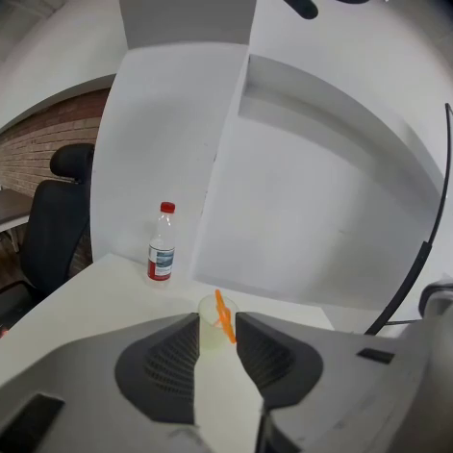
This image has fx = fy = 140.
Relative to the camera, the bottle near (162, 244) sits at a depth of 31.7 centimeters.
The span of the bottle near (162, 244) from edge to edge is 5.5 centimeters.
